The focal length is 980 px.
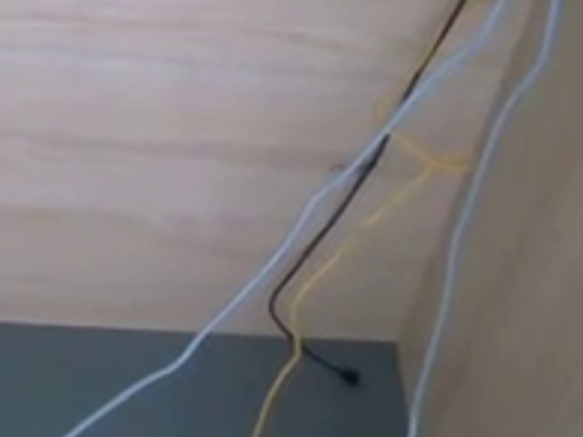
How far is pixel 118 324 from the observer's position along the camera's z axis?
1270 mm

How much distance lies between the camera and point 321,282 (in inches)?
48.77

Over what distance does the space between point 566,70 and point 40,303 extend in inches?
26.65

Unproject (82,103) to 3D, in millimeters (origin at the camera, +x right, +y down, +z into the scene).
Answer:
(-212, -111, 1017)

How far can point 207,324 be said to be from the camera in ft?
4.197

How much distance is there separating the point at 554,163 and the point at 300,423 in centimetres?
47.6

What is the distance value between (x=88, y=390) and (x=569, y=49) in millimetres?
663

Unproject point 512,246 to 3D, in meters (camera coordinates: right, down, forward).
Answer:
(0.204, 0.032, 0.996)

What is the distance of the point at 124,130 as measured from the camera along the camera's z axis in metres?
1.048

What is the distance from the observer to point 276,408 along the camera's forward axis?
123.2 cm

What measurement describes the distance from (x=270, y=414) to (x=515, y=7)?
21.64 inches

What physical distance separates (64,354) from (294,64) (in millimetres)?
481

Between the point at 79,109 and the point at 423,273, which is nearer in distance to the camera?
the point at 79,109

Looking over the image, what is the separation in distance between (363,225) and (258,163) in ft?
0.504

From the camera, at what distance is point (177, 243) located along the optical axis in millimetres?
1175

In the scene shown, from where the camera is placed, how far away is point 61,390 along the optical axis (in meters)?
1.197

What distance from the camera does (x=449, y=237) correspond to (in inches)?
45.45

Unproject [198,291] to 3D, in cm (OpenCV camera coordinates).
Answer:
(-11.5, 9.7, 123.7)

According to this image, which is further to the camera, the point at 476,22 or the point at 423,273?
the point at 423,273

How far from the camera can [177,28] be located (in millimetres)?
962
